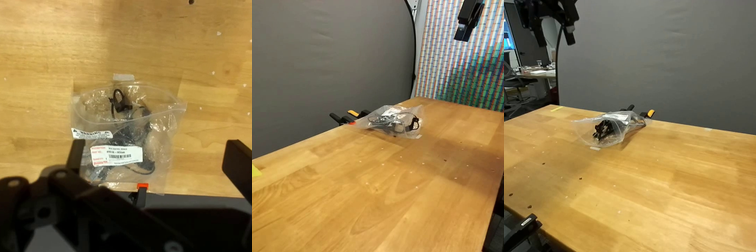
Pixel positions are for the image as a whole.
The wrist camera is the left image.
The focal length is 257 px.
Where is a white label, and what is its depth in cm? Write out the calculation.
Location: (116, 155)
Edge pixels: (91, 156), (142, 154)
Span in pixels = sqrt((142 - 91)^2 + (156 - 154)^2) = 51 px
True span ≈ 11.5 cm
Distance from the camera = focal length * true span / span in pixels = 257 * 11.5 / 51 = 58.0 cm
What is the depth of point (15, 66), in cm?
47.4
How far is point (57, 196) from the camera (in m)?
0.11
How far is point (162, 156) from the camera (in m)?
0.59
